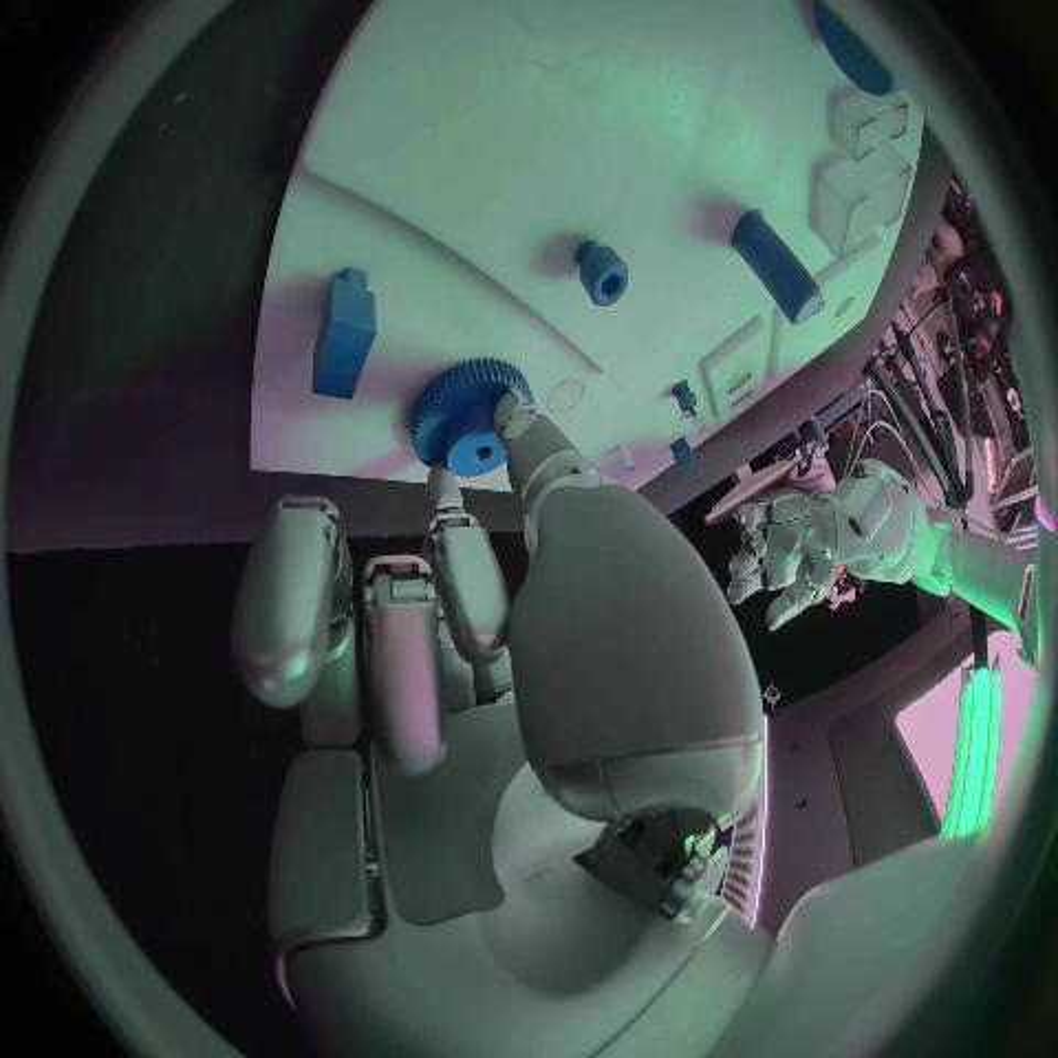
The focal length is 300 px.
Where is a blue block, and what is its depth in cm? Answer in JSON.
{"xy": [347, 336], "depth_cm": 6.0}
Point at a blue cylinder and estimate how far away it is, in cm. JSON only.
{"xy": [605, 274], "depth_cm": 7.0}
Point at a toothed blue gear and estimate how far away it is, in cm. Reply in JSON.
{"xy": [452, 413], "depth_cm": 12.2}
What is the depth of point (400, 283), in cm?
7.6
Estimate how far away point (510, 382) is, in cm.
12.0
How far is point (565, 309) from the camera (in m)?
0.095
